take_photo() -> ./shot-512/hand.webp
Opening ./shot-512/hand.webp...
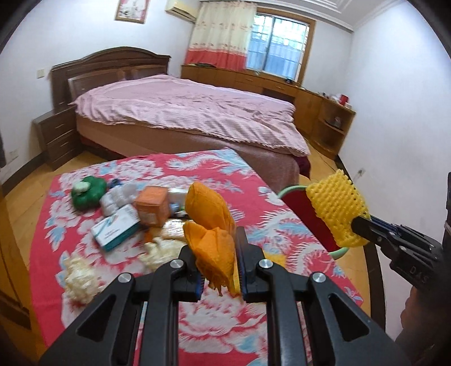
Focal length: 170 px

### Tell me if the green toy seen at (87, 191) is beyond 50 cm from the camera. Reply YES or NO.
NO.

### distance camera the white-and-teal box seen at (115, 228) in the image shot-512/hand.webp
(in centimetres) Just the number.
23.4

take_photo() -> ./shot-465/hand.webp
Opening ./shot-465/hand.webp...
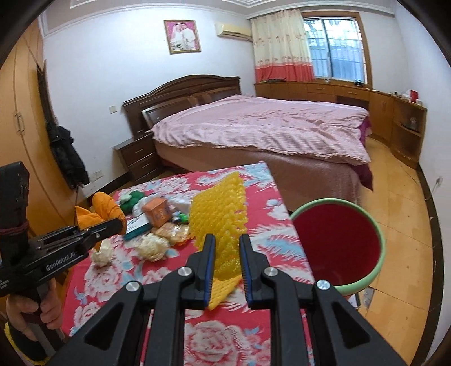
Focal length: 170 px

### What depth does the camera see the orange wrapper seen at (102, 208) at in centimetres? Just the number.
16.4

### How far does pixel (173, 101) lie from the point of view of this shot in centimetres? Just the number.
199.4

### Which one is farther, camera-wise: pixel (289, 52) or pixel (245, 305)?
pixel (289, 52)

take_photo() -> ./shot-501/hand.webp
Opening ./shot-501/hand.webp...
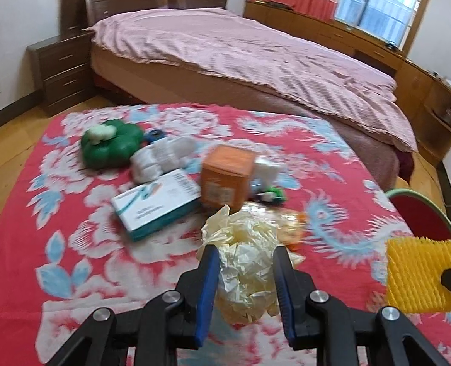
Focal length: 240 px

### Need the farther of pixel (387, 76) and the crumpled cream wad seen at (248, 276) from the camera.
pixel (387, 76)

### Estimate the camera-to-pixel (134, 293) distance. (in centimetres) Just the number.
18.0

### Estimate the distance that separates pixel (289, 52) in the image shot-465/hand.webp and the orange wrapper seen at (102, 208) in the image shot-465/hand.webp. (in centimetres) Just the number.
363.4

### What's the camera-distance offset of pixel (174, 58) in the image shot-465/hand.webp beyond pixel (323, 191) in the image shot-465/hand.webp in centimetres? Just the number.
110.0

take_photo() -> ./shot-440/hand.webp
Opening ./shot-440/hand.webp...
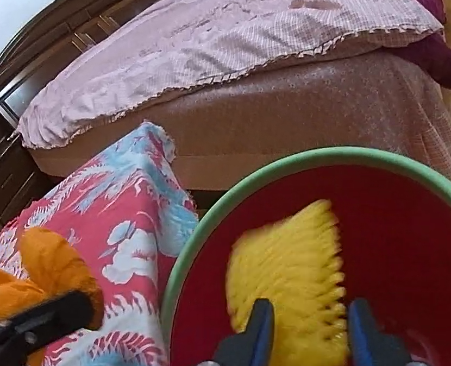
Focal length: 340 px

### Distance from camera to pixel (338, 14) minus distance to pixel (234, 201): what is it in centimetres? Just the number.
25.9

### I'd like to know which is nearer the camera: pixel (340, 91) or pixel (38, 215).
pixel (38, 215)

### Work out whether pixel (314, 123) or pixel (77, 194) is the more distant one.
pixel (314, 123)

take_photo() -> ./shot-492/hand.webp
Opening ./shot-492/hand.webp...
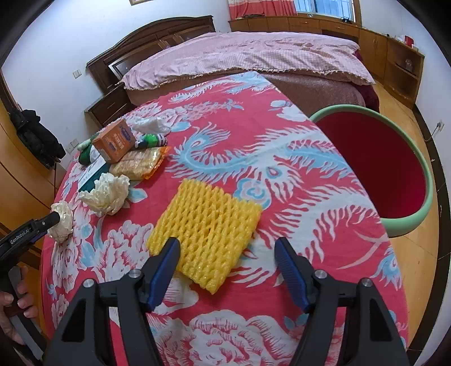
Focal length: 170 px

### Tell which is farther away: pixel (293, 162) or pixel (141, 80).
pixel (141, 80)

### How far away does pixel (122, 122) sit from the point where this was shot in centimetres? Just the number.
19.7

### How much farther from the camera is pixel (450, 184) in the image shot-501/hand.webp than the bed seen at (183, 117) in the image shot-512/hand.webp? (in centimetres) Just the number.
39.4

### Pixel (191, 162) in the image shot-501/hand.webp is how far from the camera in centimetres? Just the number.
31.1

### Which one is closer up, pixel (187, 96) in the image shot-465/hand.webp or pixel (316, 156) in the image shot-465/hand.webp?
pixel (316, 156) in the image shot-465/hand.webp

